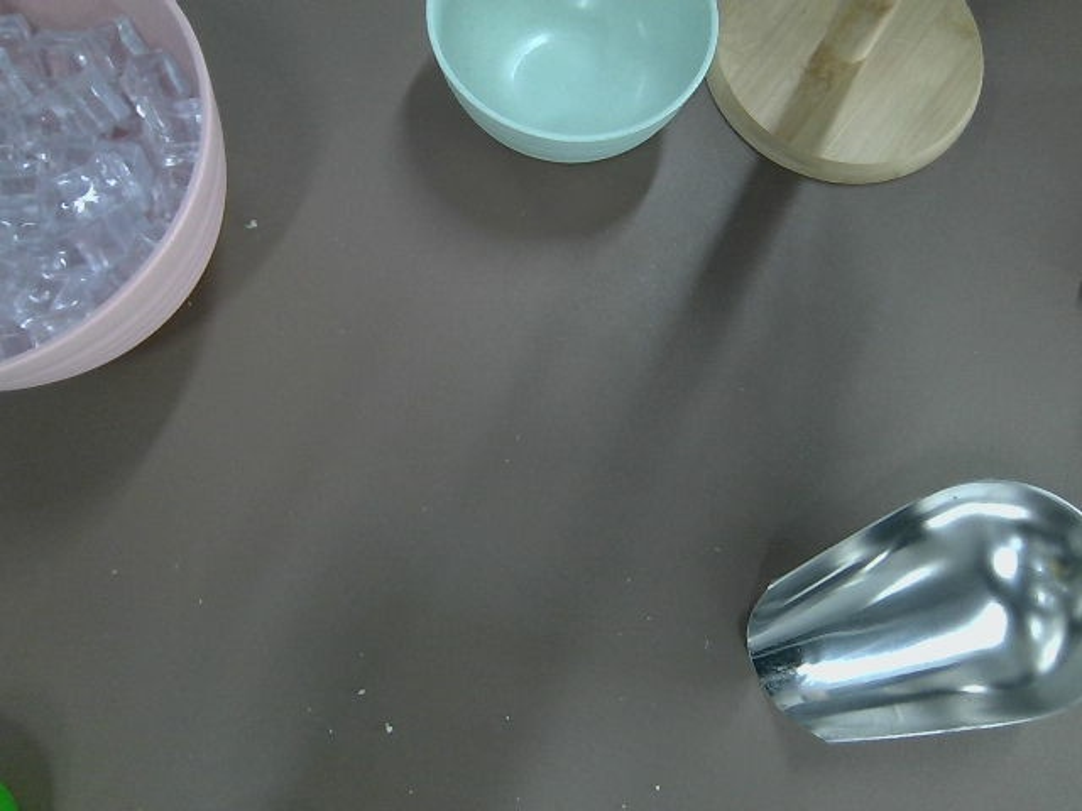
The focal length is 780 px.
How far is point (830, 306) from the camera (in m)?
0.391
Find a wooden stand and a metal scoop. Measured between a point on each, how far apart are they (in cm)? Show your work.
Wooden stand: at (851, 92), depth ≈ 40.8 cm
Metal scoop: at (934, 624), depth ≈ 33.7 cm
Difference across the image ≈ 25.9 cm
Depth difference = 40.8 - 33.7 = 7.1 cm
Straight-line distance = sqrt(difference across the image^2 + depth difference^2) = sqrt(25.9^2 + 7.1^2) = 26.9 cm
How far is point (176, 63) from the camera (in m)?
0.339
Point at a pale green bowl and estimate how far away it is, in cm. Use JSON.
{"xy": [568, 80], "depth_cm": 40.8}
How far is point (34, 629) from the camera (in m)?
0.343
